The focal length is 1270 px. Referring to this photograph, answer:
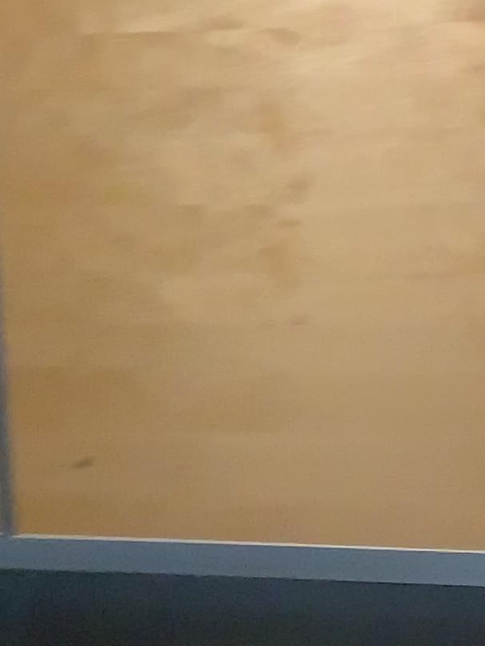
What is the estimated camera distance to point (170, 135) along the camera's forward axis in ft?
8.18

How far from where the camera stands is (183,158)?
2509mm

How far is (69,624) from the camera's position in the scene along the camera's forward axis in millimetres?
2641

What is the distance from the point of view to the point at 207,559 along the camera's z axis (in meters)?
2.81

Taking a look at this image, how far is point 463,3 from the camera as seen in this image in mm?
2385

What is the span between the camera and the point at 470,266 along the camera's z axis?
2.56 metres

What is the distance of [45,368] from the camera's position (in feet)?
8.79

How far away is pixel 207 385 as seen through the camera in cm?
267

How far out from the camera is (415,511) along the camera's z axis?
2.75 meters
